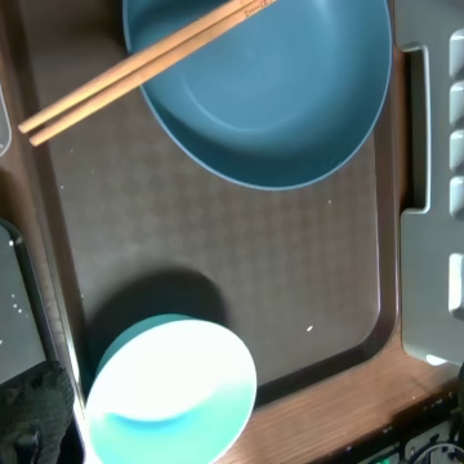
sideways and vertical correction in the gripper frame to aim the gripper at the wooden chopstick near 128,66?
It's 7.2 cm left and 5.4 cm up in the gripper's frame.

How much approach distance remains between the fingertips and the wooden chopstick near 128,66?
Roughly 17.0 cm ahead of the tips.

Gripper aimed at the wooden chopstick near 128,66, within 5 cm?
nope

